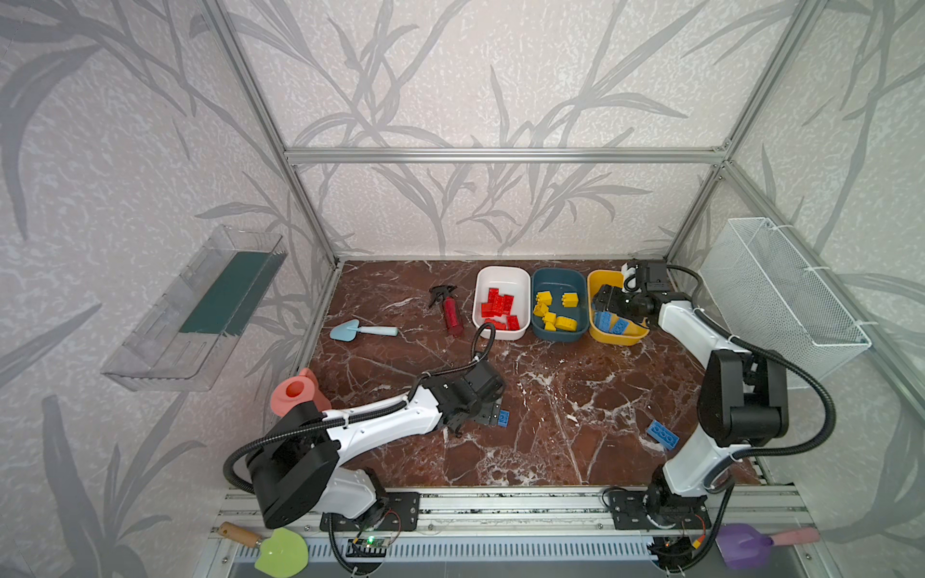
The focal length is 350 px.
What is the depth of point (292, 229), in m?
1.036
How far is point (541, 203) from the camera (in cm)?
111.5
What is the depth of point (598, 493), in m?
0.787
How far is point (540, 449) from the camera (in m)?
0.835
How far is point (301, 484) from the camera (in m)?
0.407
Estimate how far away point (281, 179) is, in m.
0.981
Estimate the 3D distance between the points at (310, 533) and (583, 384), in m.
0.701
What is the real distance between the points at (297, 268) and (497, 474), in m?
0.812
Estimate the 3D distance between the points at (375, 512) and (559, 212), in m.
0.930
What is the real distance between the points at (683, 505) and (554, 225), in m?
0.819
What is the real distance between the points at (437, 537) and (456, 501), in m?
0.074
